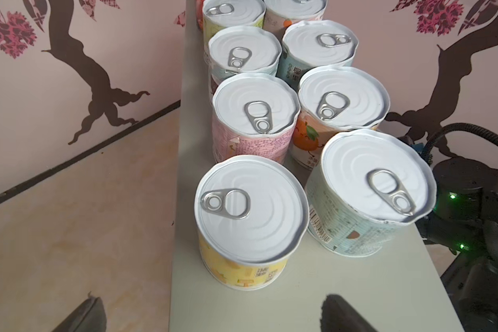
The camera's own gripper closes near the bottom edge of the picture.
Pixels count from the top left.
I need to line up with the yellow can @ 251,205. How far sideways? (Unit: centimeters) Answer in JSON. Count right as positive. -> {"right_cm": 3.0}
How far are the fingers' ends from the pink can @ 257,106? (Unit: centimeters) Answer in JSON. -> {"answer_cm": 16.8}
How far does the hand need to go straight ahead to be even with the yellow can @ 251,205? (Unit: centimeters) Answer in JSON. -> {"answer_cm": 8.4}
